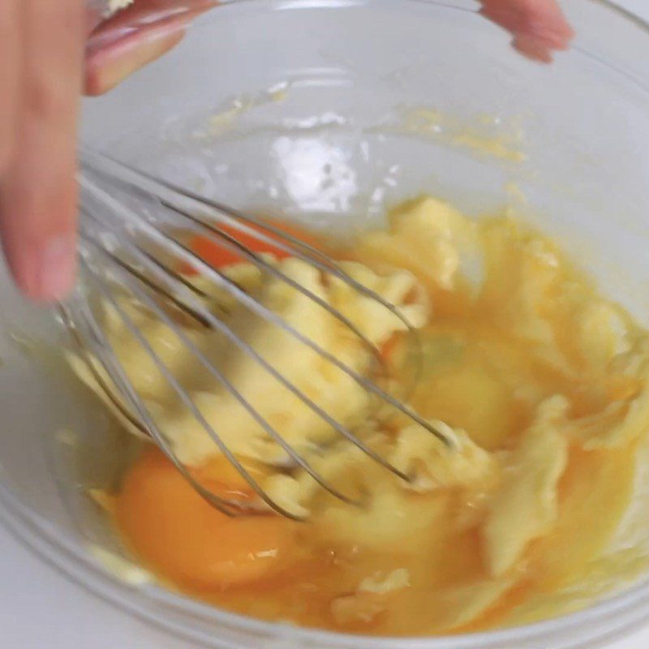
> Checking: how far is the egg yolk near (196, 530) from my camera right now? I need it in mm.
278 millimeters
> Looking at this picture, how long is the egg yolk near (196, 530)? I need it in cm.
4.2 centimeters
